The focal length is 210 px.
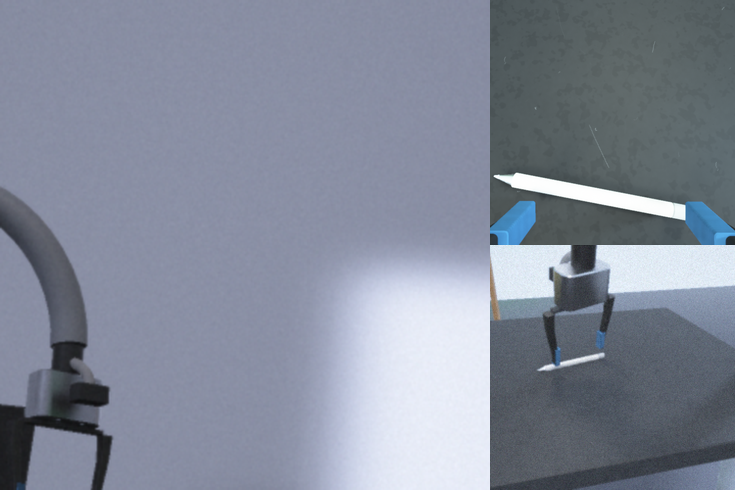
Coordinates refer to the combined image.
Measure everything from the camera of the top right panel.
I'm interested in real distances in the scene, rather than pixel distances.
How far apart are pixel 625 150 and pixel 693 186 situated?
0.058 metres

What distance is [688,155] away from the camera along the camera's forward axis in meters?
0.164

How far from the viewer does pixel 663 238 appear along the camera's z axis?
0.487 feet

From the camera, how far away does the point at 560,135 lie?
0.159 metres

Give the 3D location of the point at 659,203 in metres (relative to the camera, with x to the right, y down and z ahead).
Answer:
(0.032, 0.056, 0.145)

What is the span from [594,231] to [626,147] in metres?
0.064

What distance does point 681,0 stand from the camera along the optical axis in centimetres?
19.8

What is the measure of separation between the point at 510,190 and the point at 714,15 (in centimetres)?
23.2

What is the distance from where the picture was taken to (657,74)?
178 millimetres

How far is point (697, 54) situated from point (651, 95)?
58 mm

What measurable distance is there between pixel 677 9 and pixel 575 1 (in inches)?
3.73

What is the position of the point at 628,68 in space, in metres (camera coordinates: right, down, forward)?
(0.014, -0.046, 0.177)

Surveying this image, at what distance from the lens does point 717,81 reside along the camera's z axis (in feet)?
0.596

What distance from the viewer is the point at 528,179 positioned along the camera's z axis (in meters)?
0.141

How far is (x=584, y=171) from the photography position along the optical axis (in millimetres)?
154

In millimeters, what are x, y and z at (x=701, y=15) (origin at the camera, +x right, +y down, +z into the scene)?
(82, -99, 196)

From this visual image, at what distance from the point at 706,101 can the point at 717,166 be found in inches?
2.09

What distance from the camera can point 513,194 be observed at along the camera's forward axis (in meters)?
0.146
